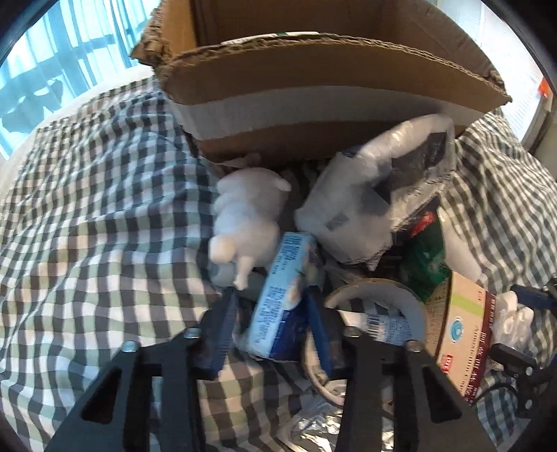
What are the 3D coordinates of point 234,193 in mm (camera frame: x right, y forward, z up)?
(-22, 125, 27)

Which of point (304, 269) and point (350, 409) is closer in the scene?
point (350, 409)

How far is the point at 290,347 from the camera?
107 millimetres

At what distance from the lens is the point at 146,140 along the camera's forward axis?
15.7 cm

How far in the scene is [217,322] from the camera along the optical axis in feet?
0.295

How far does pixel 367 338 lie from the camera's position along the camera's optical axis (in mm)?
74

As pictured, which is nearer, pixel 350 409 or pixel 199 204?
pixel 350 409

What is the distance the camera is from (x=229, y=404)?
92mm

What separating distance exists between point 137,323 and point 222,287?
0.055 m

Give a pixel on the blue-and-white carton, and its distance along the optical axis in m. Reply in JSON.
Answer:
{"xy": [279, 296], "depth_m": 0.109}

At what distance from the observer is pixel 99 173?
141 millimetres

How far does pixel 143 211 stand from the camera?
12.9 centimetres

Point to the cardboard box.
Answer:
(324,80)

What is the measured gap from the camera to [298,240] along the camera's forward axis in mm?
121

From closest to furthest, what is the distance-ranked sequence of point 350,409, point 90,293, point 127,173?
point 350,409
point 90,293
point 127,173

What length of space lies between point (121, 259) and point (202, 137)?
89mm

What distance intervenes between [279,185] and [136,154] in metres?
0.132

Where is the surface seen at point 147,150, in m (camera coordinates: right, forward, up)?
(-0.108, 0.153, 0.077)

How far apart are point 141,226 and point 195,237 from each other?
4.0cm
